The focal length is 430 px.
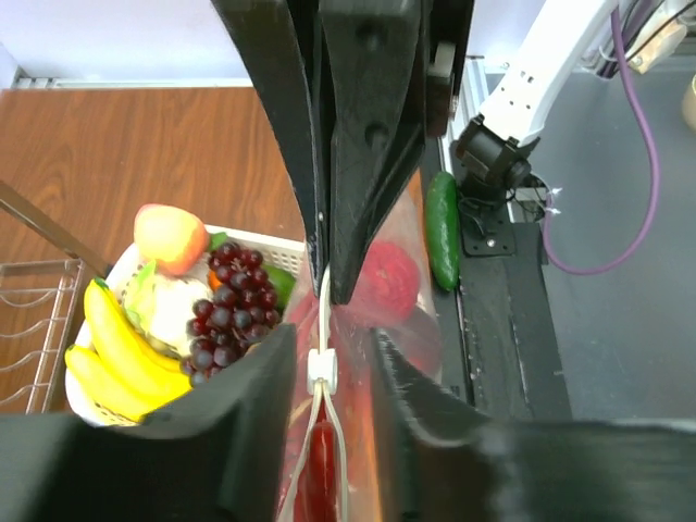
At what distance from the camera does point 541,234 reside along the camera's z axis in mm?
589

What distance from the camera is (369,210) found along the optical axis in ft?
0.52

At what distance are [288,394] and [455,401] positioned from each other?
65 millimetres

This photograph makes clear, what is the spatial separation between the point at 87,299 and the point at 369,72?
394 mm

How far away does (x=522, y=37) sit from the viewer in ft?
2.33

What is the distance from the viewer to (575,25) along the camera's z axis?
0.38 m

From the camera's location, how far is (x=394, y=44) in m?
0.10

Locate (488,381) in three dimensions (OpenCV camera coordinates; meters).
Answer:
(0.160, 0.140, 0.506)

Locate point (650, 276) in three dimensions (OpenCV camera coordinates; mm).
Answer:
(395, 16, 559)

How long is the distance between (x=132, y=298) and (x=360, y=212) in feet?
1.17

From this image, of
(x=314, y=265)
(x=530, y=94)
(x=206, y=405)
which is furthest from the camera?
(x=530, y=94)

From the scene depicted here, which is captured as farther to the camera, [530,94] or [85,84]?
[85,84]

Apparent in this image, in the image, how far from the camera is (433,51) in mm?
142

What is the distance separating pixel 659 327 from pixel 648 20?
0.48m

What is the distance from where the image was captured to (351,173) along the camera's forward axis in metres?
0.14

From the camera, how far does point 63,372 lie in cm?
47.1

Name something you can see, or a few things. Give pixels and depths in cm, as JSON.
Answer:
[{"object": "pale cabbage", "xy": [174, 303], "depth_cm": 44.3}]

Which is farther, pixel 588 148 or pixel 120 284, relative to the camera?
pixel 588 148
